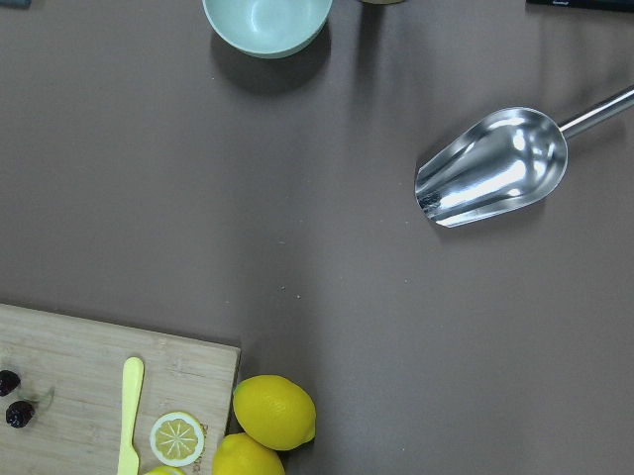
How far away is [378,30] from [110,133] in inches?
12.78

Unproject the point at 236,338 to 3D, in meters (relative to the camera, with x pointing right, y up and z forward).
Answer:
(-0.091, -0.114, 0.507)

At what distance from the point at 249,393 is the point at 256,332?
0.07m

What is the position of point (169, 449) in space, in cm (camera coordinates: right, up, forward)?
(-15.9, -22.9, 49.0)

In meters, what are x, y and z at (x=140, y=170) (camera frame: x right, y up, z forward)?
(-0.202, 0.074, 0.521)

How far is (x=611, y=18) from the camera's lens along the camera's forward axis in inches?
19.21

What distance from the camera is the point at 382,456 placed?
49.3cm

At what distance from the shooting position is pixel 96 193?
1.717ft

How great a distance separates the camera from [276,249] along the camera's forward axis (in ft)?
1.66

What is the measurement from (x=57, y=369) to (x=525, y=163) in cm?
54.7

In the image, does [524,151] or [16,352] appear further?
[16,352]

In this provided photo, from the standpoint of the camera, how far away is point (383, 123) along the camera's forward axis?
503mm

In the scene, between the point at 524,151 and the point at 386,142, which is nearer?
the point at 524,151

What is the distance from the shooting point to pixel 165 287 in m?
0.51

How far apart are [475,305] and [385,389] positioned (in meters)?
0.13

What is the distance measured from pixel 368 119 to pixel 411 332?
237 mm

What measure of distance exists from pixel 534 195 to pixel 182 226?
0.38 metres

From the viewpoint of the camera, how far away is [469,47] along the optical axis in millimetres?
498

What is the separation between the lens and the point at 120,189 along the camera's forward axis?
0.52 m

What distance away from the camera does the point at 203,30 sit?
52.0cm
